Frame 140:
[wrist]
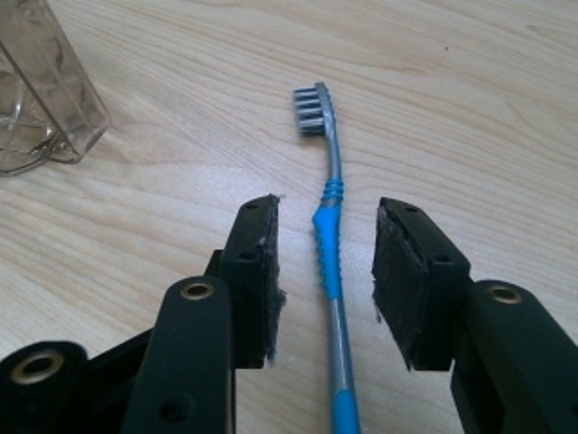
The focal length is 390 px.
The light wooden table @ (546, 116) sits 191 mm from the camera.
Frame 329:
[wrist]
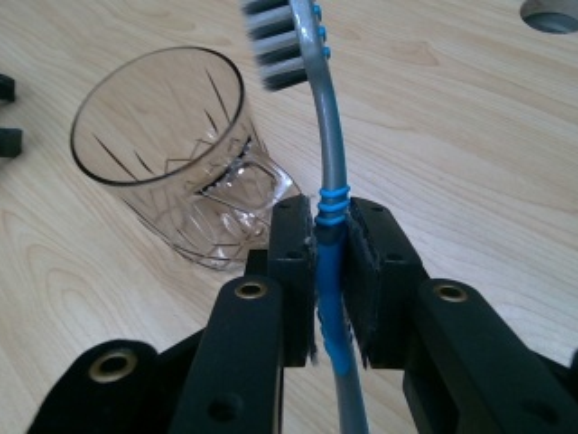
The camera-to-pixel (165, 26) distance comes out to 373 mm.
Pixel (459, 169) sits 238 mm from the camera.
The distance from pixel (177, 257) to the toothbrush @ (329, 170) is 176 mm.
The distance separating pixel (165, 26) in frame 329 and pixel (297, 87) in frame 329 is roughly 167 mm.
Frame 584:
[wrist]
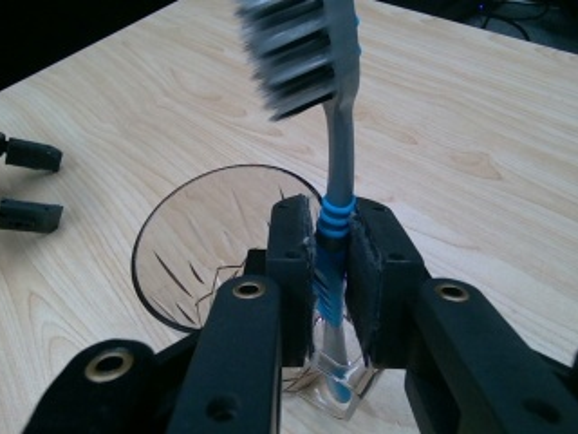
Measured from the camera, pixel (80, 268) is 282 mm away.
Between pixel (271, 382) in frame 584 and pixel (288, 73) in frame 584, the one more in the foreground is pixel (271, 382) in frame 584.
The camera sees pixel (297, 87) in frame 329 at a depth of 299 mm.
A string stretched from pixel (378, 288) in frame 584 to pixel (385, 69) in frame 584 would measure 345 mm.
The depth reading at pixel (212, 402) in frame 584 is 50 mm.
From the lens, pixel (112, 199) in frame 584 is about 321 mm away.
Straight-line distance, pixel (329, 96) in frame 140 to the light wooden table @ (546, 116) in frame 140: 109 mm.
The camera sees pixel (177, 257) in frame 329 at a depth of 245 mm.
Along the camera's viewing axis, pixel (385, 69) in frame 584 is 376 mm out.
